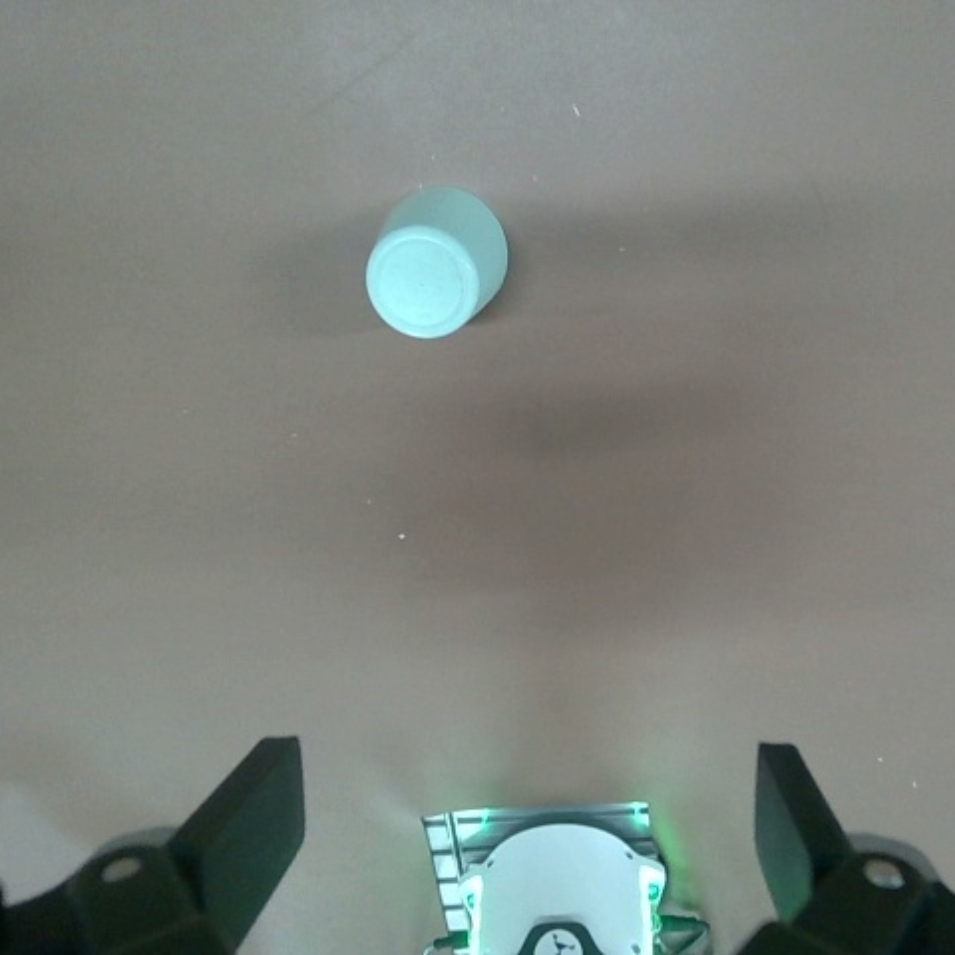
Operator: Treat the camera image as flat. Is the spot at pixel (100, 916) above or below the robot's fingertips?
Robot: below
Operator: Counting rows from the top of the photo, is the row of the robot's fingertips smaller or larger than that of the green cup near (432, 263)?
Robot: larger
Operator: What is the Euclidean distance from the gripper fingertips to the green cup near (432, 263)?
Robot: 28.0 centimeters
